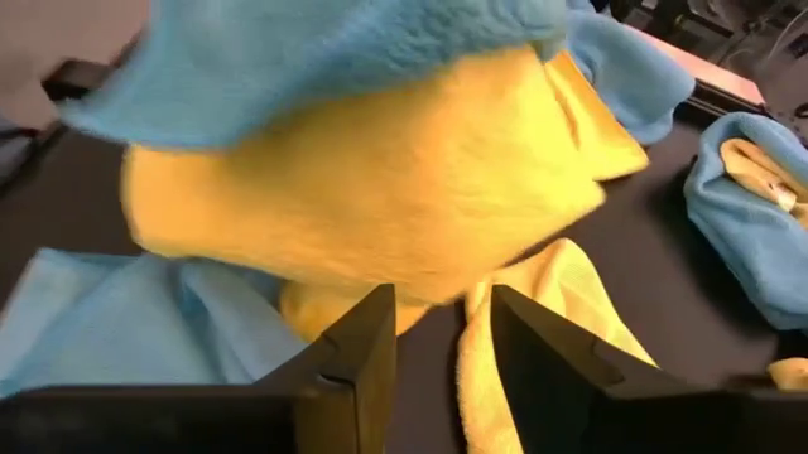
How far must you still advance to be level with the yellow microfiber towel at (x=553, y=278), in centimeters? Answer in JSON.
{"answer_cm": 16.9}
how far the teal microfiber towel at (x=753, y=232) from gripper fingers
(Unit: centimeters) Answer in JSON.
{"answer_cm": 39.9}
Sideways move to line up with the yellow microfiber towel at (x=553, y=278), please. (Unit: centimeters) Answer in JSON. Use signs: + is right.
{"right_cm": 9.5}
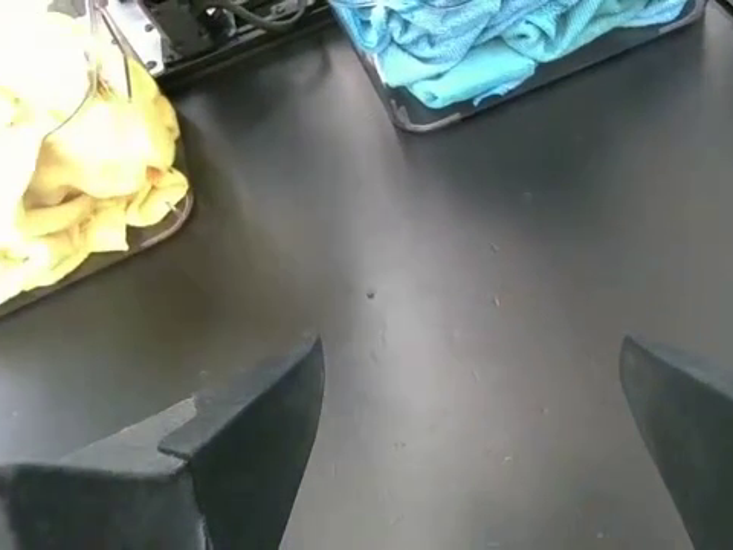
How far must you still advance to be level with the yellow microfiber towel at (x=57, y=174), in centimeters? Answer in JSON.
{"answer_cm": 19.8}
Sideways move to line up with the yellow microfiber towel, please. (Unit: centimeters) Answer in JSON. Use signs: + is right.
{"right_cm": -23.3}
